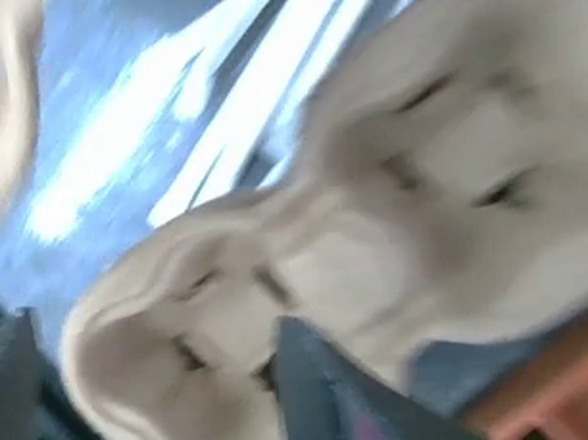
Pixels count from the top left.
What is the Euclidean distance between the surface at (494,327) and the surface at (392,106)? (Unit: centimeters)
8.1 centimeters
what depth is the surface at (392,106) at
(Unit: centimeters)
26.7 centimeters
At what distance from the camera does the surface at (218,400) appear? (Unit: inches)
11.9 inches
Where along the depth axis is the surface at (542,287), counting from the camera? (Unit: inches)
9.9 inches
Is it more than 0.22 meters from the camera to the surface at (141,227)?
yep
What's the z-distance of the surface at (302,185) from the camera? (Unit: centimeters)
26.6 centimeters
